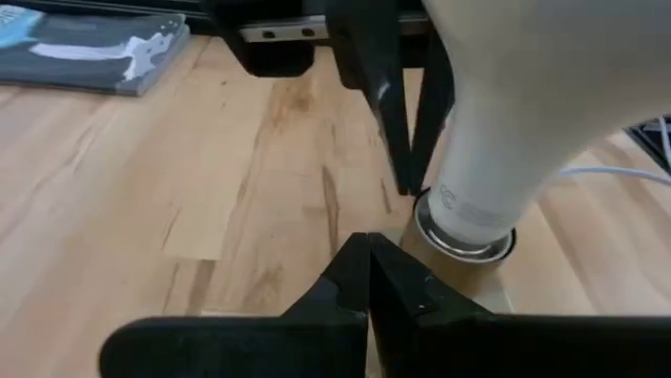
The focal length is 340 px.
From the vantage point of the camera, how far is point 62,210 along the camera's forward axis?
0.214m

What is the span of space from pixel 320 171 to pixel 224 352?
8.96 inches

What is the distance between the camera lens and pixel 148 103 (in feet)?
1.000

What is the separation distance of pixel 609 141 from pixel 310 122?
0.968 feet

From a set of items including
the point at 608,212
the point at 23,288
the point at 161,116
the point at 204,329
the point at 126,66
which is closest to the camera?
the point at 204,329

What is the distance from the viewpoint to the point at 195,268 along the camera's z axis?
0.195 m

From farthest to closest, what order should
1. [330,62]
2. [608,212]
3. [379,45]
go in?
[330,62]
[608,212]
[379,45]

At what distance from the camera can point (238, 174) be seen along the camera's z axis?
25.1cm

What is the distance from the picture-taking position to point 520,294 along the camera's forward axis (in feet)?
0.662

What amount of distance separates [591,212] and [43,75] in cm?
48.8

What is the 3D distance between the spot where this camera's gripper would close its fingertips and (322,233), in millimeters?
113

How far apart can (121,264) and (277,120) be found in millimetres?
167

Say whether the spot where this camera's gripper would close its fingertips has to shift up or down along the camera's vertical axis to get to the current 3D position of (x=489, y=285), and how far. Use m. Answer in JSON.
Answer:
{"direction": "down", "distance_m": 0.037}

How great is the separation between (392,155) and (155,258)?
0.153m

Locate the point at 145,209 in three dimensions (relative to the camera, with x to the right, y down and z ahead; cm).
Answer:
(-12.6, 1.1, 22.1)

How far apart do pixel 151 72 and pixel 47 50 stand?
11.9cm

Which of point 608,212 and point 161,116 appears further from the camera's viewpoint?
point 161,116

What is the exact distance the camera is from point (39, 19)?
391 mm

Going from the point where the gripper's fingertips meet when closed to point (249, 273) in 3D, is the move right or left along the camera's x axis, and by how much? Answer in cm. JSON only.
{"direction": "left", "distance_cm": 6.2}

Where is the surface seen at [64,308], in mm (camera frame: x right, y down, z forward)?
(-141, 59, 172)

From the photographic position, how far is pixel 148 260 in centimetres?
19.5

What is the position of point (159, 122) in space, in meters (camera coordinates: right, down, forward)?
(-0.151, -0.059, 0.286)

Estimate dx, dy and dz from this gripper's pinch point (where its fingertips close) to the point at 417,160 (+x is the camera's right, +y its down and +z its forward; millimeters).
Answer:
(20, -31, 21)

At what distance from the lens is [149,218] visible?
0.216m

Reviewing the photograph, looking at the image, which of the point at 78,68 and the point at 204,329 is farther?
the point at 78,68

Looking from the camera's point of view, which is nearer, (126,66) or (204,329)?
(204,329)

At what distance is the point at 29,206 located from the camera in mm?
215
